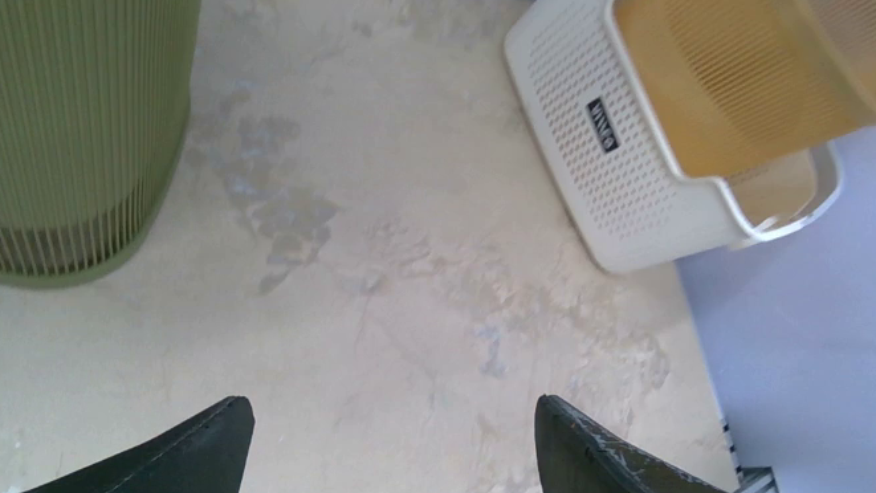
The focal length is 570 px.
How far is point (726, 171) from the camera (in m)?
0.587
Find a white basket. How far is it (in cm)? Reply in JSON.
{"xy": [652, 214], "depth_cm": 60.2}
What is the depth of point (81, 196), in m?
0.315
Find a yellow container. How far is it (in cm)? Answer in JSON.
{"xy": [777, 66], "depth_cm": 48.0}
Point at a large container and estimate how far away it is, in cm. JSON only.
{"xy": [24, 81], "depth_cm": 21.7}
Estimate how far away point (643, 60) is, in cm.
55.8
